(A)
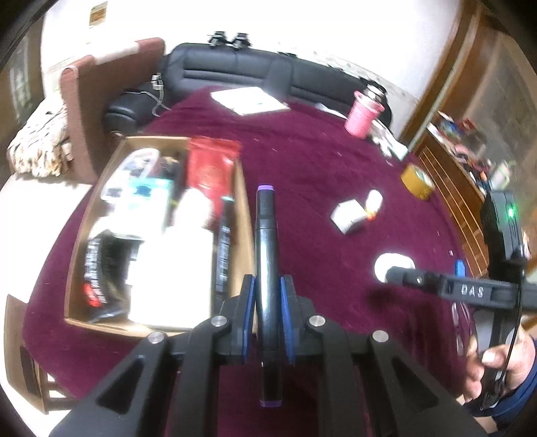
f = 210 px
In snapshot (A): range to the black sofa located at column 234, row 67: 1141 millimetres
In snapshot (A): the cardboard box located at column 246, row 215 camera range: 254 millimetres
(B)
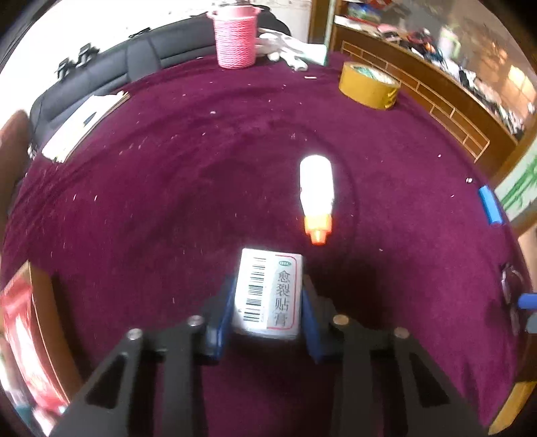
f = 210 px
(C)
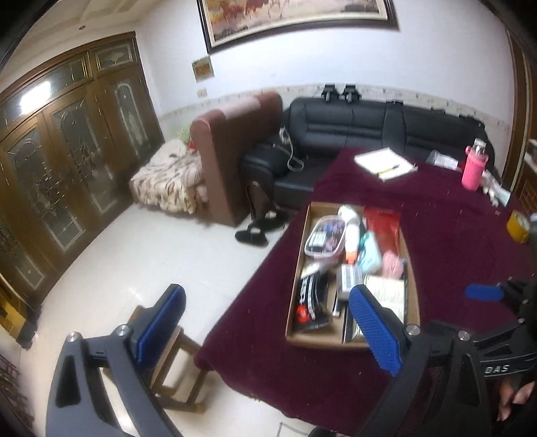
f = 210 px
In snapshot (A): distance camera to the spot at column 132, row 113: 906 millimetres
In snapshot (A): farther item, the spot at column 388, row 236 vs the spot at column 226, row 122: the spot at column 226, row 122
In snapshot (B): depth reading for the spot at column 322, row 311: 84 millimetres
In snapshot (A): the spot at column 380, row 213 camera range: 388 millimetres
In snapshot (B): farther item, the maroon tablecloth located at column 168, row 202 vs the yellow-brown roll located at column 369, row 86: the yellow-brown roll
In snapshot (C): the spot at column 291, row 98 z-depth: 1712 millimetres
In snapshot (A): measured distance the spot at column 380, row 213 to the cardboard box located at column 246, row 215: 296 millimetres
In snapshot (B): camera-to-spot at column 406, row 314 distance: 125 millimetres
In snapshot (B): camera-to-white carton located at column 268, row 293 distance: 97 millimetres
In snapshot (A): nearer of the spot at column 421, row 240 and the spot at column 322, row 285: the spot at column 322, row 285
